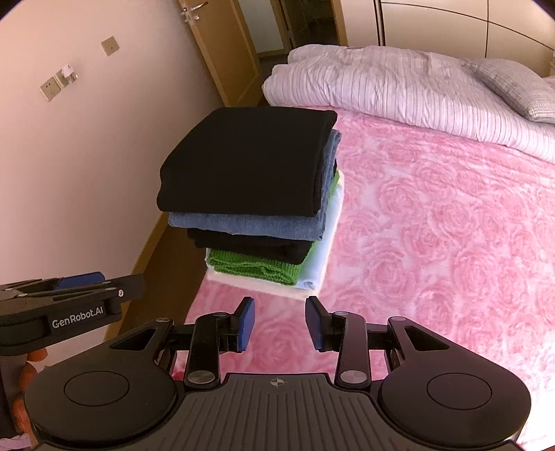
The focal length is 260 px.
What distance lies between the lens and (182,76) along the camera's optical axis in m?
1.332

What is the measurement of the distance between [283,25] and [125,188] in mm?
2807

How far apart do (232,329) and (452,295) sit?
49.4 centimetres

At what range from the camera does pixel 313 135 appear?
34.2 cm

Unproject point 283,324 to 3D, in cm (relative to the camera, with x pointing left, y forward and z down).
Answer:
(-1.2, 46.7, 15.2)

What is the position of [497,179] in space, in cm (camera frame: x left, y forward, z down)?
(-63.9, 53.6, -18.1)

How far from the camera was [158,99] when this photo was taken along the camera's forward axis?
122.1cm

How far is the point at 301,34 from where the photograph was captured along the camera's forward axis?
276.3 cm

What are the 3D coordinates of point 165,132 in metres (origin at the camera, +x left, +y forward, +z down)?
(0.657, 1.340, -0.644)

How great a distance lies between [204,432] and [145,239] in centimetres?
150.8

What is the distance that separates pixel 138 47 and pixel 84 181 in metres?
0.782

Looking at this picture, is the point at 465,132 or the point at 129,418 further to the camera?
the point at 465,132

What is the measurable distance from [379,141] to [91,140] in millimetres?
1189

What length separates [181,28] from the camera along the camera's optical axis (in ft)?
3.819

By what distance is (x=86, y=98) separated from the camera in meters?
0.805

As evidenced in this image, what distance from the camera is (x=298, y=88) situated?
77.4 cm

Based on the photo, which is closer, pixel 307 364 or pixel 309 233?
pixel 309 233

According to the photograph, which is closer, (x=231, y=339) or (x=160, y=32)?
(x=231, y=339)

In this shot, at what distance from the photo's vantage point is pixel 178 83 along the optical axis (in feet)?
4.325

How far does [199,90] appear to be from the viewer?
59.68 inches

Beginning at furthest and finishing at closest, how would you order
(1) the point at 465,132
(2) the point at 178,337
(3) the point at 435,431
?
1. (1) the point at 465,132
2. (2) the point at 178,337
3. (3) the point at 435,431

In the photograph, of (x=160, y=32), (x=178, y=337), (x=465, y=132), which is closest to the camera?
(x=178, y=337)

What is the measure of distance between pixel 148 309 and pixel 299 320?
1.072m
